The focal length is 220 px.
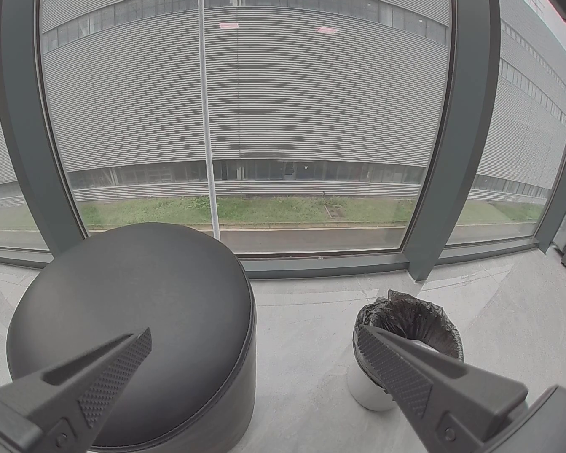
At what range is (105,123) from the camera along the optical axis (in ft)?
1.724

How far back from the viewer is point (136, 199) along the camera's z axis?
68.5 centimetres

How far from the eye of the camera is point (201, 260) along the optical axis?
10.36 inches

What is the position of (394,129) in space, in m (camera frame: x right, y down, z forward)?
(0.395, -0.330, 0.690)

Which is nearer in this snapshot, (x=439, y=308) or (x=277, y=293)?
(x=439, y=308)

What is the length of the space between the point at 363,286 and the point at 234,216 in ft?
1.892

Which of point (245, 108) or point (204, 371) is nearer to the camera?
point (204, 371)

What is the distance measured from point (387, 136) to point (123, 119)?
34.60 inches

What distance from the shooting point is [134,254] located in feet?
0.822

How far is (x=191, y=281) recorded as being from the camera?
23.2 cm

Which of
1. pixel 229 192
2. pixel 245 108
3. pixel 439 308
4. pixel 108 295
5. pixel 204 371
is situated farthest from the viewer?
pixel 229 192

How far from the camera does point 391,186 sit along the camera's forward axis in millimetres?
809

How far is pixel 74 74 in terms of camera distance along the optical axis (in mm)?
411

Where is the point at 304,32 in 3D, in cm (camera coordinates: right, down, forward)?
(8.1, -55.0, 49.8)

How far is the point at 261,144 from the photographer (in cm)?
66.2

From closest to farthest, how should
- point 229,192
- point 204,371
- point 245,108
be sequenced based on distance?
point 204,371 → point 245,108 → point 229,192

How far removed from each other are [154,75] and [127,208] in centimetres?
48.8

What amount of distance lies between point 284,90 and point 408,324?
0.714 metres

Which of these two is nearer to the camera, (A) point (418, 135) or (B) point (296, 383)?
(B) point (296, 383)

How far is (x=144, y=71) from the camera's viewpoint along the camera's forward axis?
476mm

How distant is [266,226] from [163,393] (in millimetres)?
705

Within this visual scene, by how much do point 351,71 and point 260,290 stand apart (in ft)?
2.635

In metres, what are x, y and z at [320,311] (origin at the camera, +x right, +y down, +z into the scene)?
(0.136, 0.295, 0.738)
